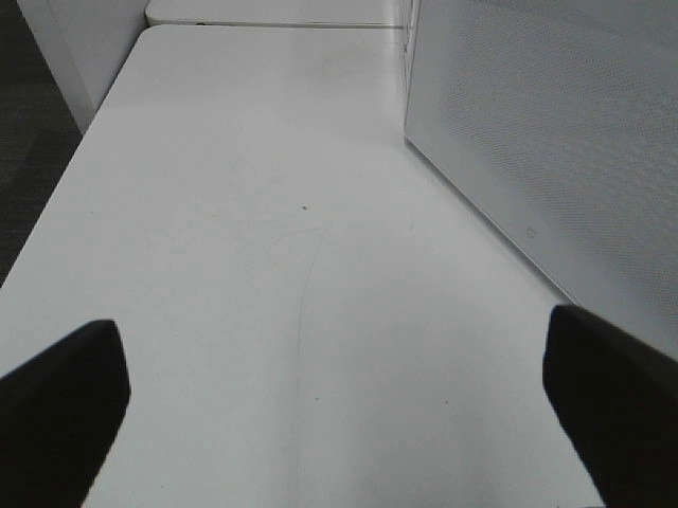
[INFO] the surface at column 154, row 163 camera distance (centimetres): 53.9
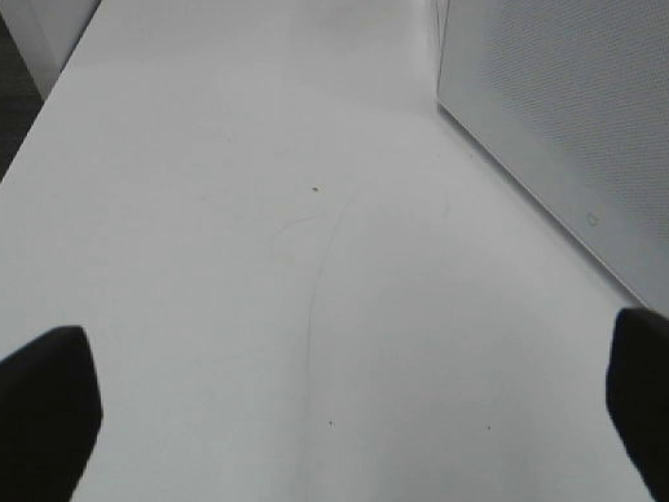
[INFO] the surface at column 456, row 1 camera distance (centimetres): 45.7
